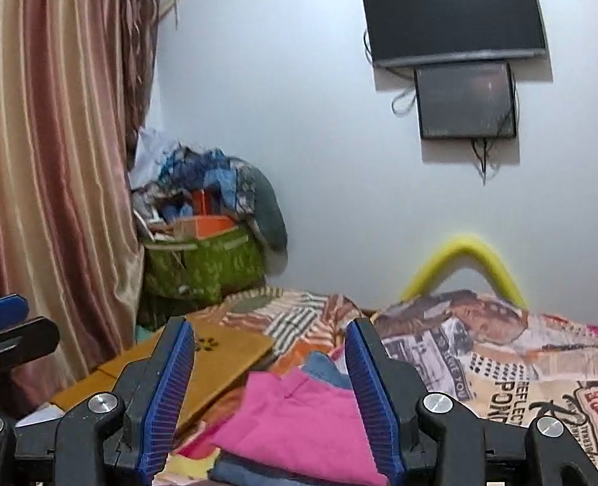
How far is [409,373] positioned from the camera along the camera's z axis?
9.1cm

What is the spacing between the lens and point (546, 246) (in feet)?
4.533

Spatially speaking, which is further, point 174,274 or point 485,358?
point 174,274

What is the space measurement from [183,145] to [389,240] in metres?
1.205

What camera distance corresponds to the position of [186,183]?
6.080 feet

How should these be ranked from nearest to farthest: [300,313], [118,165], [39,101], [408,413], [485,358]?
[408,413], [485,358], [300,313], [39,101], [118,165]

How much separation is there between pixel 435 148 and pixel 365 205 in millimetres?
411

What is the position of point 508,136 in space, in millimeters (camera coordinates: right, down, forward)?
(801, -391, 1296)

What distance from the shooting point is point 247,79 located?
1.869 meters

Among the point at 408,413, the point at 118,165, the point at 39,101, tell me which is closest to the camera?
the point at 408,413

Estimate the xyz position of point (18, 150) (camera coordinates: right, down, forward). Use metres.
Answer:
(-1.220, -0.403, 1.359)

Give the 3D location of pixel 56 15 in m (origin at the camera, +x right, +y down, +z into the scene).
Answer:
(-1.201, -1.152, 1.453)

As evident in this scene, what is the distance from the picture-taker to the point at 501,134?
1.305m

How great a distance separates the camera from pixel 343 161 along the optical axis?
1743 mm

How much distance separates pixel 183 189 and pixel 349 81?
943 mm

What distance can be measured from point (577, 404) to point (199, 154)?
1891 mm

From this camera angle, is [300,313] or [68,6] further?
[68,6]

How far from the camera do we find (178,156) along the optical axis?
1.988m

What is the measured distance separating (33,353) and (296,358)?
959 millimetres

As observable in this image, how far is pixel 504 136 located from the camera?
131.1 centimetres

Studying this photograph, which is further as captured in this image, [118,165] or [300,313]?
[118,165]

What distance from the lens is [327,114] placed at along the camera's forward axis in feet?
5.629

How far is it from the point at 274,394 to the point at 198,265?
1.220 m
